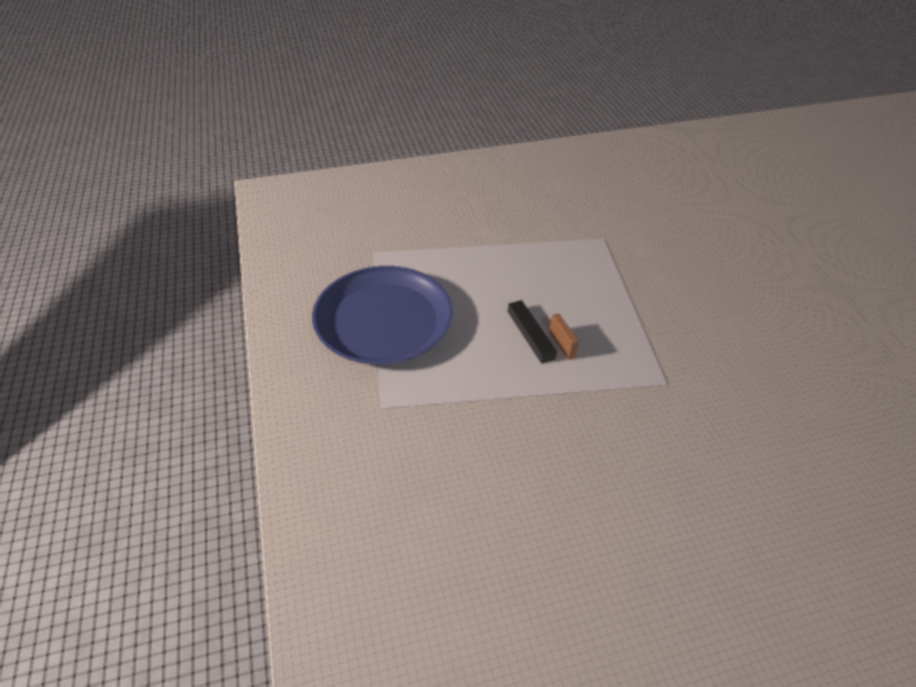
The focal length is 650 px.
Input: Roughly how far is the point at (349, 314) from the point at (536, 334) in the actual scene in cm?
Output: 26.1 centimetres
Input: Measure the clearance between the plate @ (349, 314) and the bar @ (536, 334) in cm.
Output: 8.0 centimetres
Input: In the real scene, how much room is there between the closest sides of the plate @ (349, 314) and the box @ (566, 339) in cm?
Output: 13.5 centimetres
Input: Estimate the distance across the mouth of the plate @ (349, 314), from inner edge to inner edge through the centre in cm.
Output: 18.4 centimetres
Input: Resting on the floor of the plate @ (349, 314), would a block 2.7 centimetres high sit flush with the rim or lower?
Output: No
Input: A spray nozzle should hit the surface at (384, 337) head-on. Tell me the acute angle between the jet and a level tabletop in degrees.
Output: 90°
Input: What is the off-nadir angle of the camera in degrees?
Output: 43°
